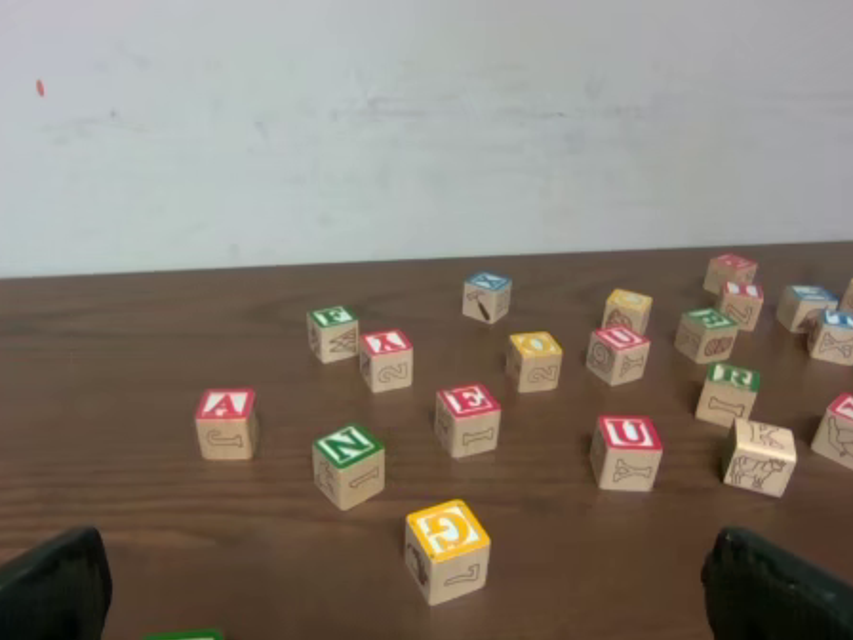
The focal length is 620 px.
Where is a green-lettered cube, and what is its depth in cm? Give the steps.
Position in the image: (349, 450)
Opposite edges: (334, 433), (365, 499)
Size in the image = √((365 − 334)² + (499 − 433)²) = 73 px
Actual size ≈ 3.9 cm
Distance = focal length × actual size / size in the image = 620 × 3.9 / 73 = 33.1 cm
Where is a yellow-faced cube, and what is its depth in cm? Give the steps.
Position in the image: (446, 551)
Opposite edges: (433, 508), (462, 594)
Size in the image = √((462 − 433)² + (594 − 508)²) = 91 px
Actual size ≈ 4.1 cm
Distance = focal length × actual size / size in the image = 620 × 4.1 / 91 = 27.9 cm
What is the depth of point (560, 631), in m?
0.273
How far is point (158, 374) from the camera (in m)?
0.444
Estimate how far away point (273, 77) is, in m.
0.527
